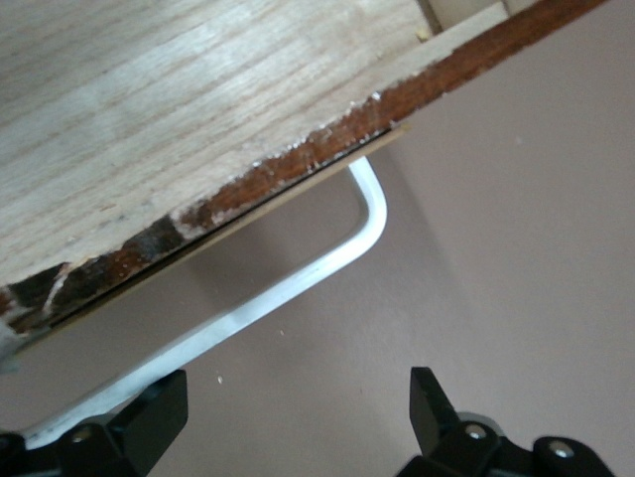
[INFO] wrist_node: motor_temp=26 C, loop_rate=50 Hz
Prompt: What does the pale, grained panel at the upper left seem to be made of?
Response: Wood

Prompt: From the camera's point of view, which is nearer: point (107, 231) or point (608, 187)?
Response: point (107, 231)

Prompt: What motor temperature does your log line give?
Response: 26 C

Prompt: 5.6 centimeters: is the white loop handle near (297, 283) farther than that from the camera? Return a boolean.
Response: True

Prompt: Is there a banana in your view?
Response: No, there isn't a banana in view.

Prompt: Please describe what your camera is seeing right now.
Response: A pale wooden panel with a worn, dark brown edge fills the upper left, and a white bent bar sticks out from beneath it. Behind them is a plain greyish-pink surface with a few small specks. Two black gripper fingers show at the bottom of the view.

